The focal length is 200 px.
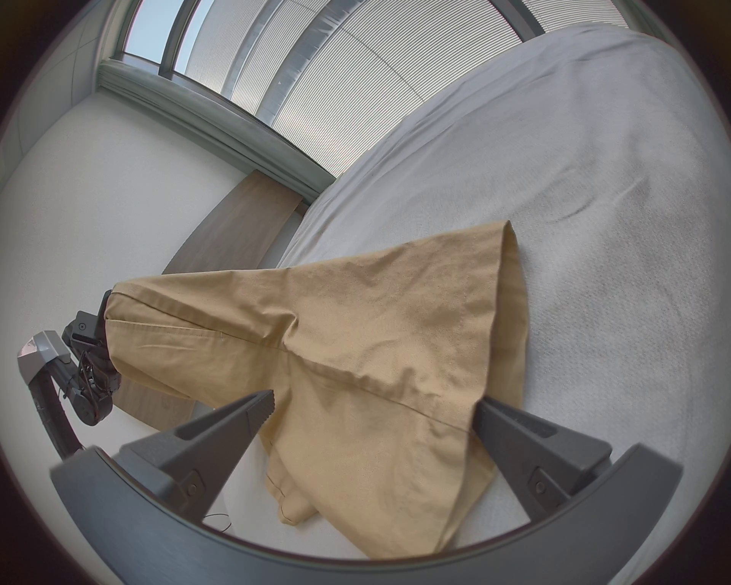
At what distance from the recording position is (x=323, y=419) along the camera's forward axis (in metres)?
0.142

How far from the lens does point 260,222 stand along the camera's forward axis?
1.030m

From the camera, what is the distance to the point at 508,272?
9.4cm

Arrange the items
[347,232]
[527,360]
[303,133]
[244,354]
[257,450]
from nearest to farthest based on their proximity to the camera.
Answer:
[527,360], [244,354], [257,450], [347,232], [303,133]

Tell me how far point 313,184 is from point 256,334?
1.220 metres

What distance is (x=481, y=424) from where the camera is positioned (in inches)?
2.57

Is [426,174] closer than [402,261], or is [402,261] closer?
[402,261]

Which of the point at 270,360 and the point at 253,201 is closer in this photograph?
the point at 270,360

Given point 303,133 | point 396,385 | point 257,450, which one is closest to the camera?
point 396,385

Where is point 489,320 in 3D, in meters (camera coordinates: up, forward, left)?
(-0.013, 0.082, -0.058)

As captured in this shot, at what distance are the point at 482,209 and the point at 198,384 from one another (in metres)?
0.304

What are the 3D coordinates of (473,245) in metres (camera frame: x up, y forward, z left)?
(0.027, 0.105, -0.064)

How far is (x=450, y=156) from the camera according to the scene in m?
0.219

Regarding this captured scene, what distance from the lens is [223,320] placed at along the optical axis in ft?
0.592

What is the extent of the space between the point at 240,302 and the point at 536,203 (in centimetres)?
28.7

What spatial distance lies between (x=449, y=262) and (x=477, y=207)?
0.240 feet

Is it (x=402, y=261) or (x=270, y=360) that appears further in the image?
(x=270, y=360)

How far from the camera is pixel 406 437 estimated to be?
8.2cm

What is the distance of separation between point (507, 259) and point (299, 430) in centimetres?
21.4

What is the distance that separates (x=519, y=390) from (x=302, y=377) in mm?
179

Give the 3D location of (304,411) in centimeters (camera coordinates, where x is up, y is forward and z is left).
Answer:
(-11.2, 16.5, 5.7)

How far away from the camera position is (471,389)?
0.239 ft

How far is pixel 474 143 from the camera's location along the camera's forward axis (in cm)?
19.2
